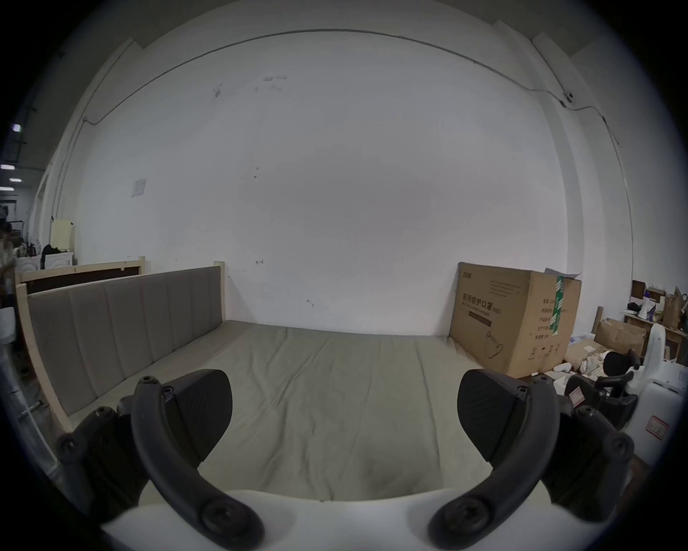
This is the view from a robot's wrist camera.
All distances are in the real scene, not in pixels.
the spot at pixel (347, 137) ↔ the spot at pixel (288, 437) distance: 148 cm.
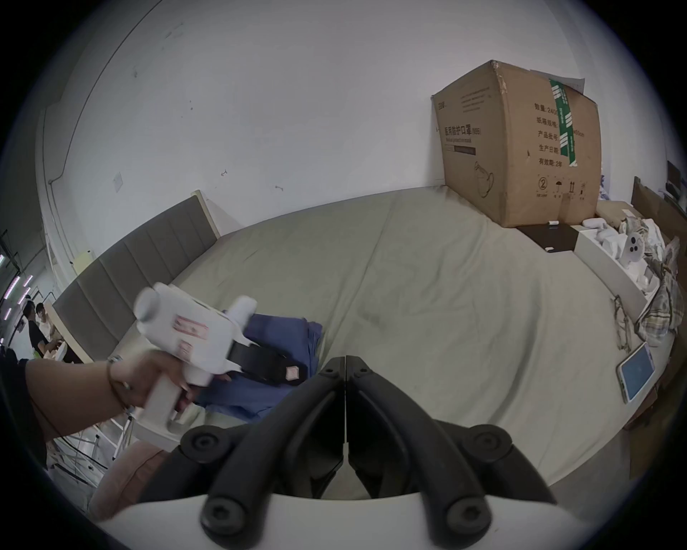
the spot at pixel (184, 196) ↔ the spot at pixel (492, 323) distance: 177 cm.
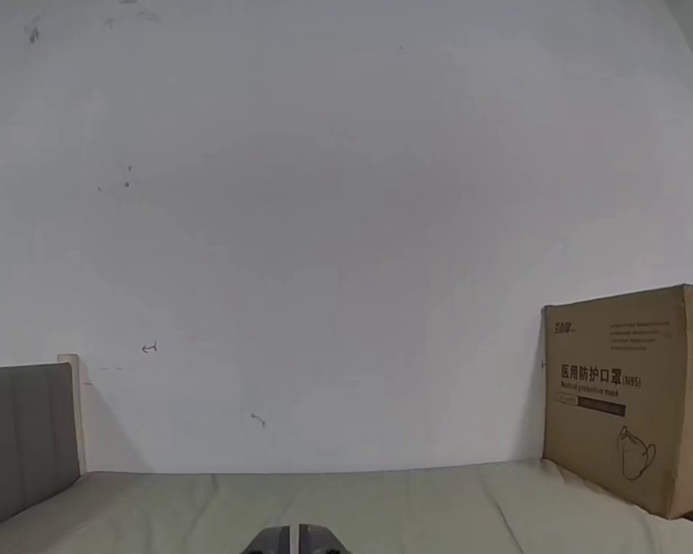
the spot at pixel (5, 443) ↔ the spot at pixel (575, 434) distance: 152 cm.
